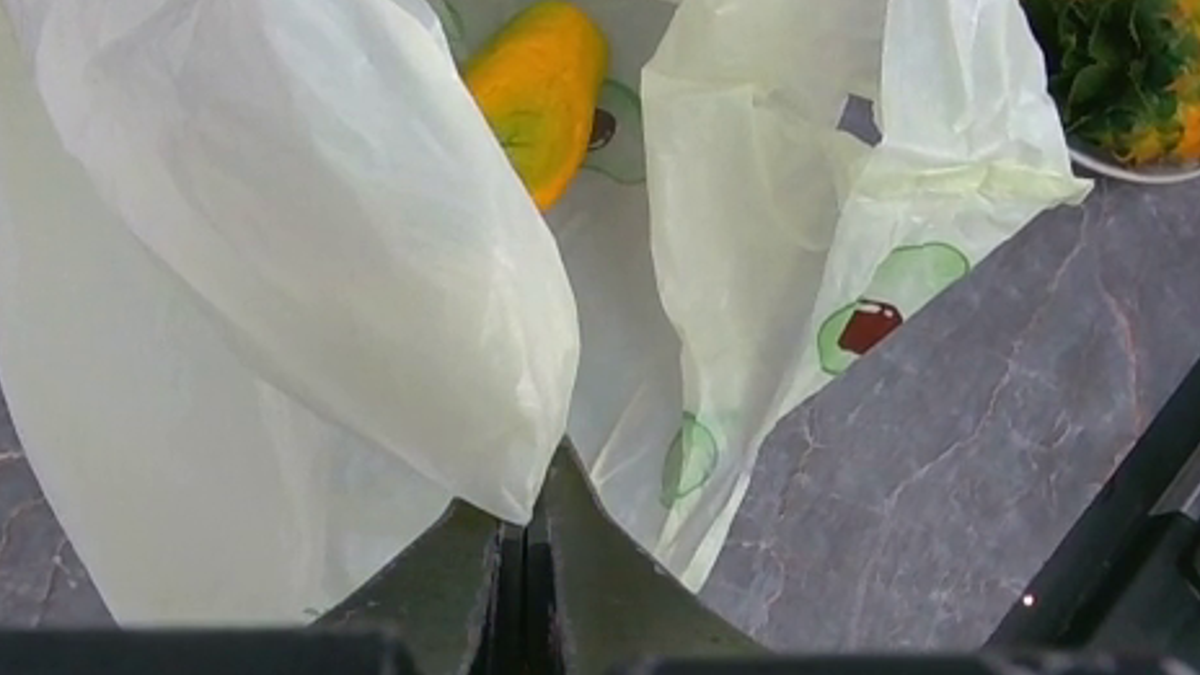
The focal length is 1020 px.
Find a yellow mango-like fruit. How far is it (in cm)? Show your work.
Position in the image: (534, 78)
Edges: (510, 21), (586, 147)
Apparent size = sqrt((586 - 510)^2 + (147 - 21)^2) = 147 px
Physical size: about 5.5 cm
Distance from the camera = focal length * physical size / apparent size = 1020 * 5.5 / 147 = 38.2 cm
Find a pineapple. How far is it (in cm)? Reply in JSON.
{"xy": [1178, 58], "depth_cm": 45.3}
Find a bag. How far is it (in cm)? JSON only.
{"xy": [293, 321], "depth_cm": 12.9}
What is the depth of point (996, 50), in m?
0.24
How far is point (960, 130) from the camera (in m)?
0.25
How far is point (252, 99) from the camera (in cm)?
12.2
